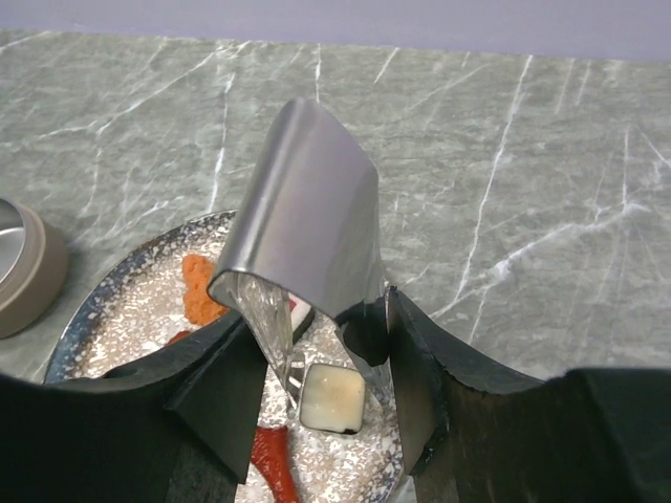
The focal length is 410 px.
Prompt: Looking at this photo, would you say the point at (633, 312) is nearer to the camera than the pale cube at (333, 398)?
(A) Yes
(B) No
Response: B

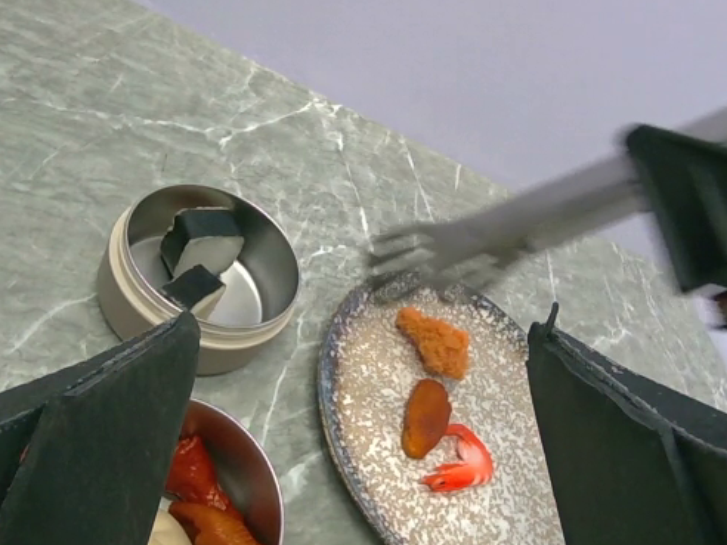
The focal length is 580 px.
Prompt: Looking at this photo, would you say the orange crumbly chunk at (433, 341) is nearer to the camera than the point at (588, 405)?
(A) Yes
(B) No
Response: B

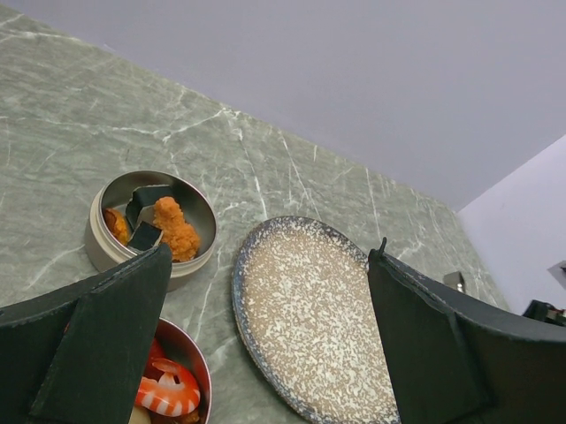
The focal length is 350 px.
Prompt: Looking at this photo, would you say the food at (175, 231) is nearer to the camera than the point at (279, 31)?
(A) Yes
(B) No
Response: A

